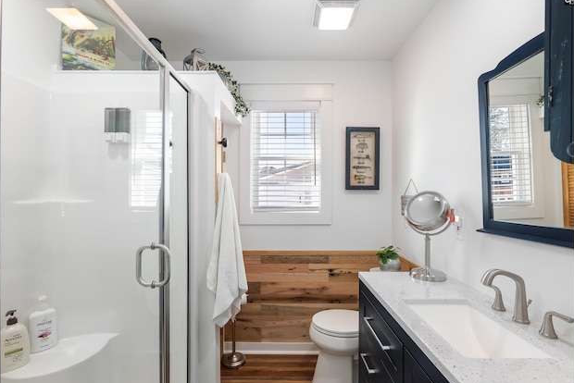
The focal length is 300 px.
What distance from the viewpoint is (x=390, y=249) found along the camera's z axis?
7.20ft

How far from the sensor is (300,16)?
6.37 ft

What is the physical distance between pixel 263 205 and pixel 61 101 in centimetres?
159

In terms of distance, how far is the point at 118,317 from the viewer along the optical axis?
1.54 metres

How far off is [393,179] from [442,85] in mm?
959

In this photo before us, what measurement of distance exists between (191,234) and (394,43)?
2.08m

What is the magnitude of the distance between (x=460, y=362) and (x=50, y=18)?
185cm

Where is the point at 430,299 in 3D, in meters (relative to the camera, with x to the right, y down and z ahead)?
(0.64, 0.48, 1.31)

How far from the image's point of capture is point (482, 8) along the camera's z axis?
1.40 m

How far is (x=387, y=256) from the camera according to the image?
6.93 feet

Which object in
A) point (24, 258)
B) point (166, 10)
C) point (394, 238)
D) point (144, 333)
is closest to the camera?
point (24, 258)

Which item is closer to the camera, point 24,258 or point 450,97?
point 24,258

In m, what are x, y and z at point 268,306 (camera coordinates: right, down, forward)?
(-0.16, 1.01, 2.58)

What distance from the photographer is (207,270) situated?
1.90 m

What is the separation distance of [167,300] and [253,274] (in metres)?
1.03

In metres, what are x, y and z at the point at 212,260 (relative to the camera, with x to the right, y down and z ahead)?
(-0.47, 0.44, 1.89)

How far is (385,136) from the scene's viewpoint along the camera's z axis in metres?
2.62

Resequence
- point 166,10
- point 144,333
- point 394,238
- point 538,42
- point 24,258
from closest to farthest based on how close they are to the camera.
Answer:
point 538,42
point 24,258
point 144,333
point 166,10
point 394,238

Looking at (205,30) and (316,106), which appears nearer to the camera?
(205,30)

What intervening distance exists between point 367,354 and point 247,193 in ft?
5.08

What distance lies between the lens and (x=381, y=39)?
2254 millimetres

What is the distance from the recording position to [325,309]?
2569 mm

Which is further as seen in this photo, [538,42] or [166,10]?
[166,10]
